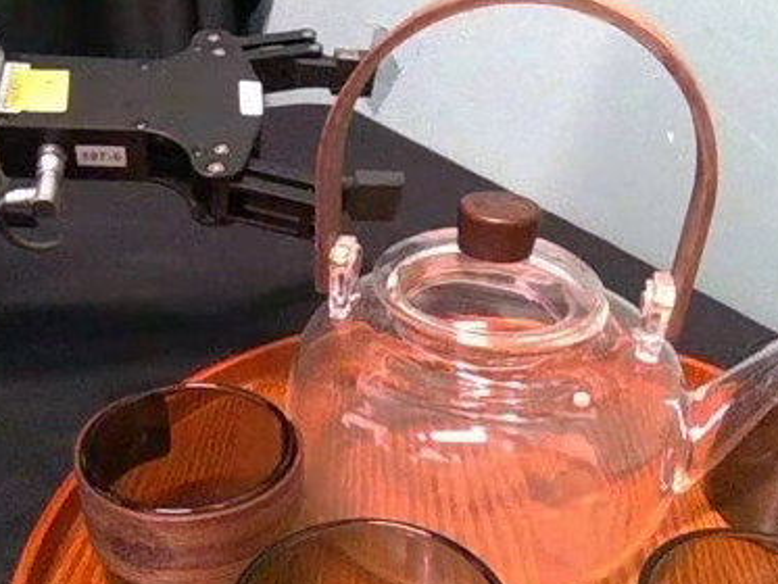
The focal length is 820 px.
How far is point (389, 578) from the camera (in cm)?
20.2
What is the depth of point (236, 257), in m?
0.538
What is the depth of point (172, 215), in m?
0.595
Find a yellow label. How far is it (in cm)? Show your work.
Position in the image: (34, 90)
Edge pixels: (3, 86), (69, 95)
Size in the image = √((69 - 3)² + (95 - 86)²) = 67 px
True size ≈ 2.5 cm
Distance = focal length · true size / size in the image = 820 · 2.5 / 67 = 30.6 cm
